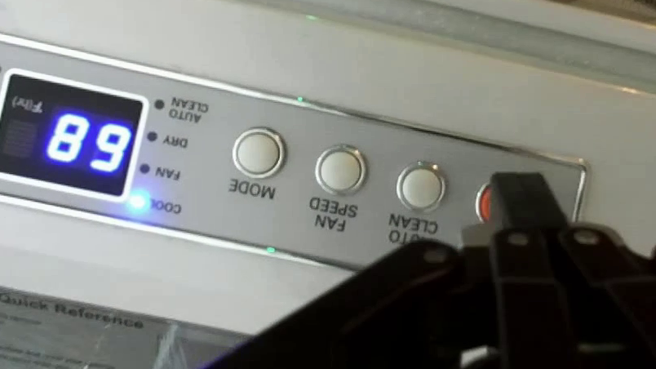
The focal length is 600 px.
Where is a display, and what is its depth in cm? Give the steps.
Pixel: (68, 125)
Endpoints: (54, 187), (77, 82)
Size in pixels = sqrt((77 - 54)^2 + (187 - 82)^2) = 107 px
True size ≈ 3.3 cm
Distance = focal length * true size / size in pixels = 600 * 3.3 / 107 = 18.5 cm
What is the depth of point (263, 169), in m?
0.188
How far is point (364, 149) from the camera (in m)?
0.190
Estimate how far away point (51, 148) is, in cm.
18.4
